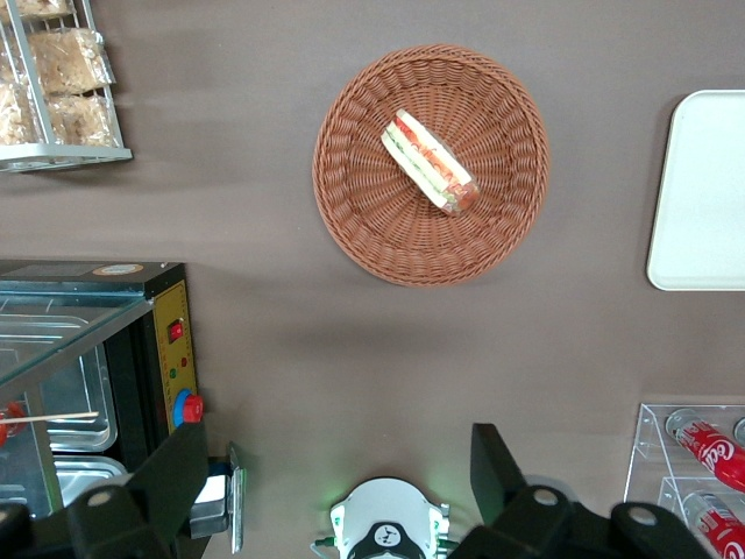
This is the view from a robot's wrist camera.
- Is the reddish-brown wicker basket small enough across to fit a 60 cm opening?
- yep
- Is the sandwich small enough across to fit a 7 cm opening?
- yep
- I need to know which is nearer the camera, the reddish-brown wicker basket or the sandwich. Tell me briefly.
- the sandwich
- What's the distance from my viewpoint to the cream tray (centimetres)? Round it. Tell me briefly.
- Approximately 61 cm.
